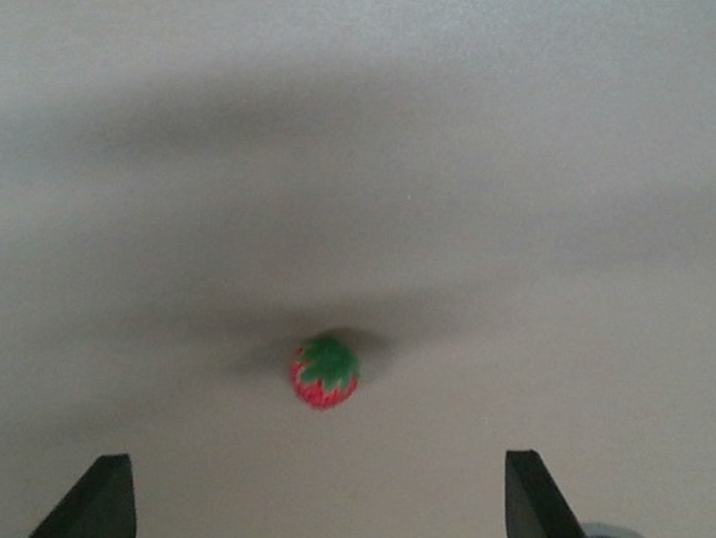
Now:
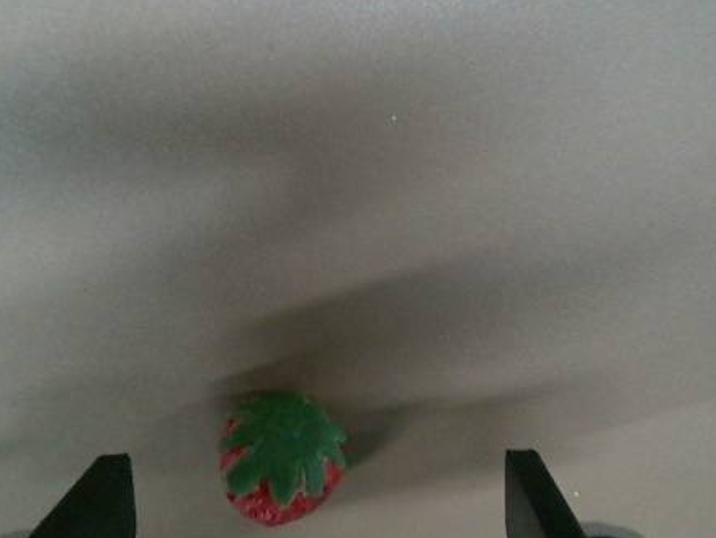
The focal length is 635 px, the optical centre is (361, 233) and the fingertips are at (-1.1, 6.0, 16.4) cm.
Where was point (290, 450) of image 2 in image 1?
[333, 366]
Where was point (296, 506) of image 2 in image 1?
[334, 397]
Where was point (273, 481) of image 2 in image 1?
[325, 381]
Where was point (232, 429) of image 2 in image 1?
[301, 354]
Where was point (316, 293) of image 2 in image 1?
[357, 282]
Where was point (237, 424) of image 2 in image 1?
[304, 351]
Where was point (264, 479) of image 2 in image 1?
[319, 379]
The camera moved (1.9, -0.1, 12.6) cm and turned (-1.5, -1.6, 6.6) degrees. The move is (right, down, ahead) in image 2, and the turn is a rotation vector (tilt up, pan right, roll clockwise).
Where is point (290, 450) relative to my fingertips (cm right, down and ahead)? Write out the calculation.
Match in image 1: (333, 366)
Lens distortion: small
Corrected for the turn = (333, 366) rotated by (1.5, 1.6, -6.6) degrees = (365, 350)
Shift in y = 350 - 450 = -100 px
Pixels from centre = 350 - 233 = 117 px
Depth = (focal length * move down - pixels from centre * move ahead) / shift = (635 * (-0.1) - 117 * 12.6) / (-100) = (-63.5 - 1474.2) / (-100) = -1537.7 / (-100) = 15.4 cm
Right of the camera = (x - centre x) * depth / focal length = (290 - 361) * 15.4 / 635 = -1.7 cm
Down from the camera = (y - centre y) * depth / focal length = (450 - 233) * 15.4 / 635 = 5.3 cm
From the fingertips = (right, down, depth) - fingertips = (-1.7, 5.3, 15.4) - (-1.1, 6.0, 16.4) = (-0.6, -0.7, -1.0) cm
Between the fingers? yes
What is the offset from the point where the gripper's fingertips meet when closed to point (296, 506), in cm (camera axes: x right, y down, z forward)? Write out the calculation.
Match in image 1: (334, 397)
Lens distortion: small
Corrected for the turn = (334, 397) rotated by (1.5, 1.6, -6.6) degrees = (370, 380)
Shift in y = 380 - 506 = -126 px
Pixels from centre = 380 - 233 = 147 px
Depth = (focal length * move down - pixels from centre * move ahead) / shift = (635 * (-0.1) - 147 * 12.6) / (-126) = (-63.5 - 1852.2) / (-126) = -1915.7 / (-126) = 15.2 cm
Right of the camera = (x - centre x) * depth / focal length = (296 - 361) * 15.2 / 635 = -1.6 cm
Down from the camera = (y - centre y) * depth / focal length = (506 - 233) * 15.2 / 635 = 6.5 cm
From the fingertips = (right, down, depth) - fingertips = (-1.6, 6.5, 15.2) - (-1.1, 6.0, 16.4) = (-0.5, 0.5, -1.2) cm
Between the fingers? yes
